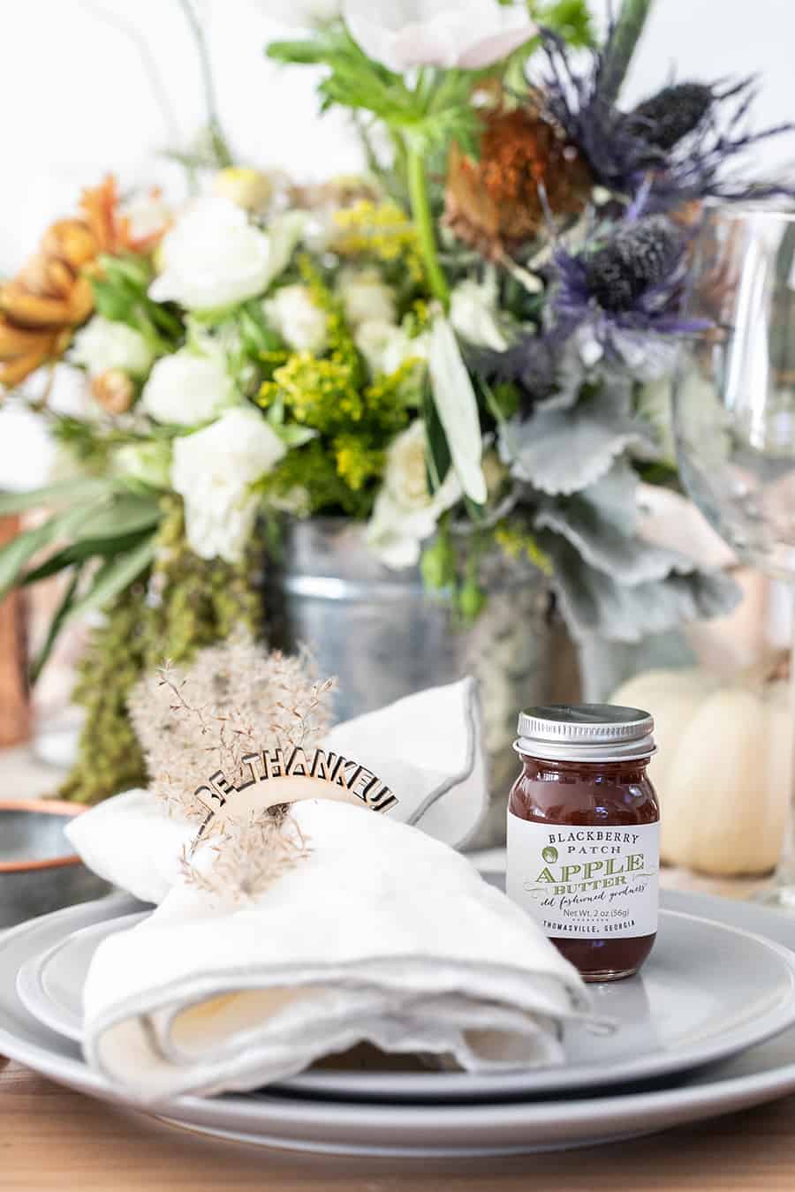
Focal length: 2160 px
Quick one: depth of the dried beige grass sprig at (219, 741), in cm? Approximately 70 cm.
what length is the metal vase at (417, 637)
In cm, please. It's about 15 cm long.
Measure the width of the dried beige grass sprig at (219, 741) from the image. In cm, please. Probably around 6 cm.
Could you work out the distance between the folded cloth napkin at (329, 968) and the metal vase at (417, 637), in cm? Just about 44 cm.
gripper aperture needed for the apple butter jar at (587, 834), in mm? Best guess: 46 mm.
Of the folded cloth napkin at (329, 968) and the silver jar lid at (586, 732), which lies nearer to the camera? Should be the folded cloth napkin.
